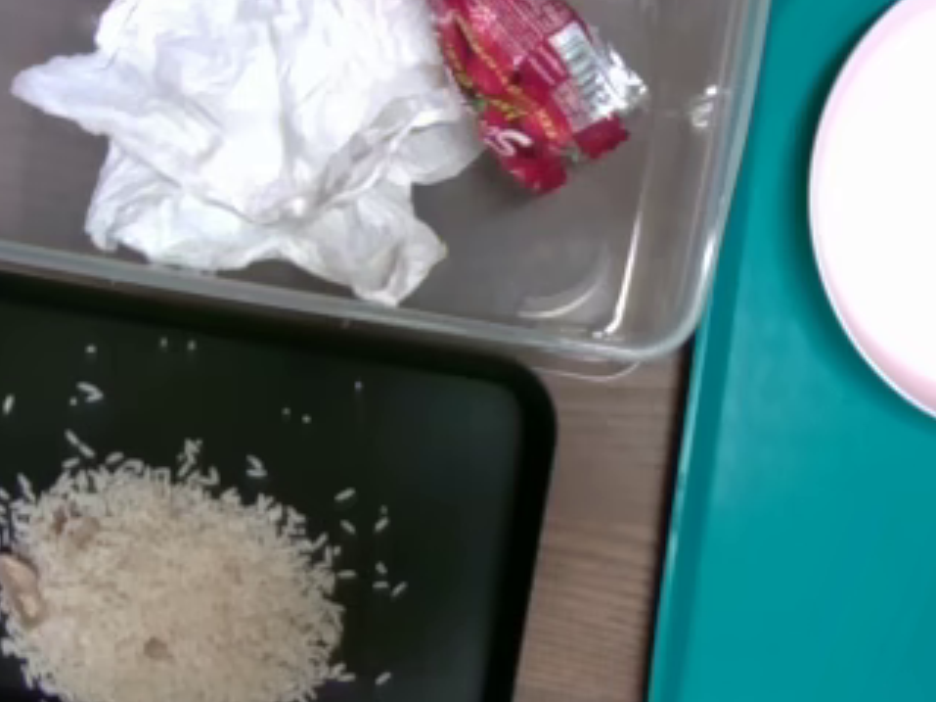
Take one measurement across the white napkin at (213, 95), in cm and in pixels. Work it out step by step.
Physical size ≈ 15.4 cm
Opposite edges: (41, 64), (479, 145)
Size in pixels = √((479 - 41)² + (145 - 64)²) = 445 px
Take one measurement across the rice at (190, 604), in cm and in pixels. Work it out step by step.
Physical size ≈ 11.2 cm
Opposite edges: (40, 595), (338, 613)
Size in pixels = √((338 - 40)² + (613 - 595)²) = 299 px
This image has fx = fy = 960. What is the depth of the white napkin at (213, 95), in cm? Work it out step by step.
Distance from the camera = focal length × physical size / size in pixels = 960 × 15.4 / 445 = 33.2 cm
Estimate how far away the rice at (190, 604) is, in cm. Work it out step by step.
Distance from the camera = focal length × physical size / size in pixels = 960 × 11.2 / 299 = 36.0 cm
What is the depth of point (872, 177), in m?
0.376
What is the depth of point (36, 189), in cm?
34.5
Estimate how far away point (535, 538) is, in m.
0.371
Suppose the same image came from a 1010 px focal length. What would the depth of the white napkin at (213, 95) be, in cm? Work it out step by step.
Distance from the camera = focal length × physical size / size in pixels = 1010 × 15.4 / 445 = 35.0 cm
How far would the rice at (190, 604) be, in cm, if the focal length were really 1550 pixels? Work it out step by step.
Distance from the camera = focal length × physical size / size in pixels = 1550 × 11.2 / 299 = 58.1 cm
